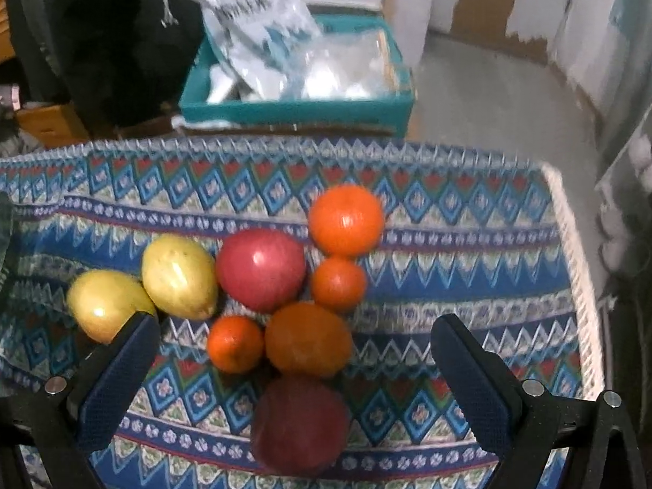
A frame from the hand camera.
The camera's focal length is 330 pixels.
From where this photo was taken, how far away is the orange @ (346, 219)?
(A) 7.1 inches
(B) 10.4 inches
B

From where this photo was taken, how far away is the blue patterned cloth?
(A) 6.4 inches
(B) 11.7 inches
(C) 3.5 inches
(D) 1.9 inches
B

From where this photo was taken, how far away is the dark red apple @ (260, 263)?
(A) 9.3 inches
(B) 15.4 inches
A

